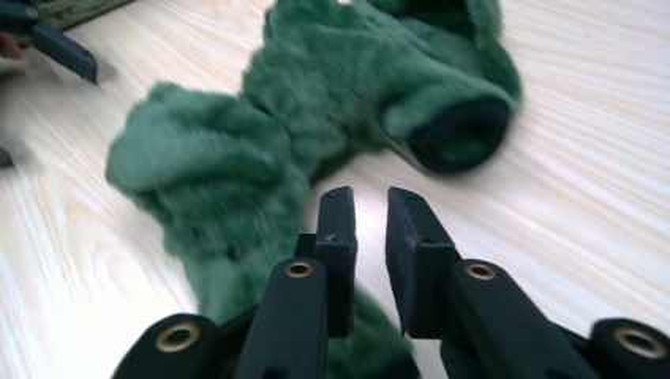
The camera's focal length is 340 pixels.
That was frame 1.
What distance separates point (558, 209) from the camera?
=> Looks like 167mm.
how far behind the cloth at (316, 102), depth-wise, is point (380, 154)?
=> by 28mm
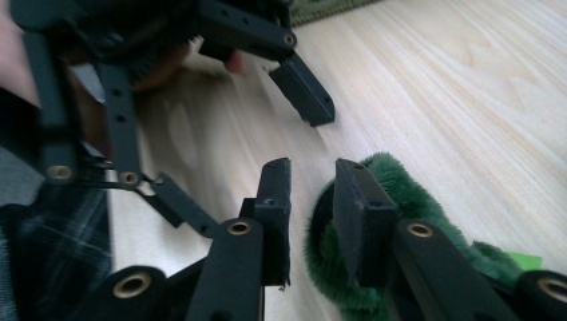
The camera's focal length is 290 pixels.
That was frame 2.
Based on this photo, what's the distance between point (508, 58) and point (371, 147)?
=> Roughly 113mm.
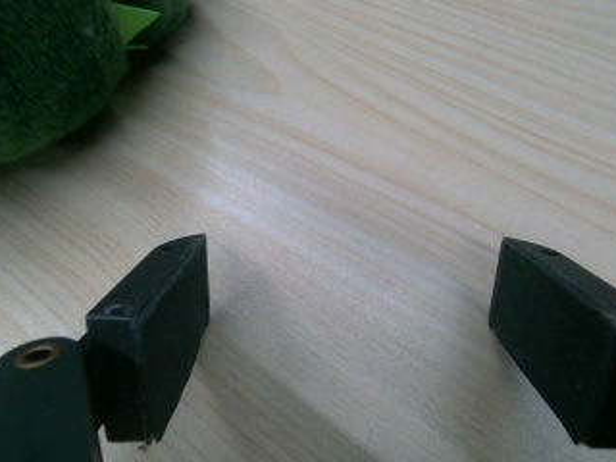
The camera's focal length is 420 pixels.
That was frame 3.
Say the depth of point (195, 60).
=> That's 154mm.
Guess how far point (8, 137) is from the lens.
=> Around 108mm.
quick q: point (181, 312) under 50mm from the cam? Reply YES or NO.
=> NO
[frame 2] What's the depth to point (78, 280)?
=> Point (78, 280) sits about 200mm away.
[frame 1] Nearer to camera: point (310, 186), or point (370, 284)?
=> Point (370, 284), it seems.
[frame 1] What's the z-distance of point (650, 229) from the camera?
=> About 158mm from the camera.
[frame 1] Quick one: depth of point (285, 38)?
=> Its depth is about 186mm.
